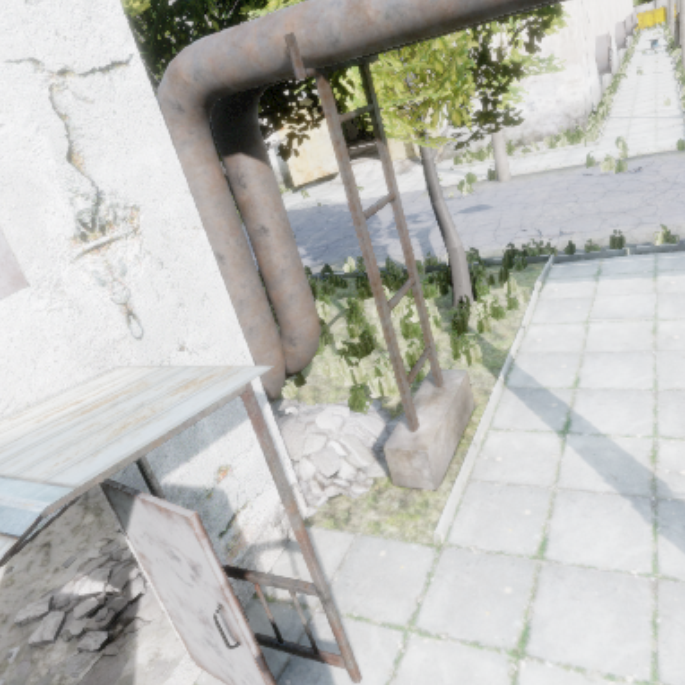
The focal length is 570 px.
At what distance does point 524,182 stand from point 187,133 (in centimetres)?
1545

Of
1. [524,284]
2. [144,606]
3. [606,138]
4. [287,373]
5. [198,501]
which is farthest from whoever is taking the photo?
[606,138]

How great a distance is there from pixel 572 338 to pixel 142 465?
6.89 m

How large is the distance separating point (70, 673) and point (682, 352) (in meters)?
8.24

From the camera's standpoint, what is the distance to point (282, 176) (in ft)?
103

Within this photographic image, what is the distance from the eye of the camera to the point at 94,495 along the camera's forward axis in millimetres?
8738

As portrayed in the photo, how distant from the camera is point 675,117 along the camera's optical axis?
22.0 metres

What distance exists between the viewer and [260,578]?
16.3 ft

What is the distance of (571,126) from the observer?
23687 mm

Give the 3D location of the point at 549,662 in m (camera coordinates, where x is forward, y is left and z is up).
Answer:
(4.76, -1.69, -2.57)

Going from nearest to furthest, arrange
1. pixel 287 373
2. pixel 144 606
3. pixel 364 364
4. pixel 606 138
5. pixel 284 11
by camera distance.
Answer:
1. pixel 284 11
2. pixel 144 606
3. pixel 287 373
4. pixel 364 364
5. pixel 606 138

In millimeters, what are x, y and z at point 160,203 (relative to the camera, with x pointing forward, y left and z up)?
(5256, 1652, 1288)

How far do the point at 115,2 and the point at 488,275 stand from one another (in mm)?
9301

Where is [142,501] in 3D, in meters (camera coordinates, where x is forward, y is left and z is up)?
(4.38, 1.45, -1.14)

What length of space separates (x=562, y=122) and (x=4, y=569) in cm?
2451

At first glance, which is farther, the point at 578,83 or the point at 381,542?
the point at 578,83

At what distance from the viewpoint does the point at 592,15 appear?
28.2 metres

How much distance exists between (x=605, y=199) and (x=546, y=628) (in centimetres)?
1294

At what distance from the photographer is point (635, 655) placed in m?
4.61

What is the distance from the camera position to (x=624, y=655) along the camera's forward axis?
4.63 m

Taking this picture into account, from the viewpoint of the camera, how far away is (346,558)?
6.38 m

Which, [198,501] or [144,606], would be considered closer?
[198,501]

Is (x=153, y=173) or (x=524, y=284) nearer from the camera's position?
(x=153, y=173)
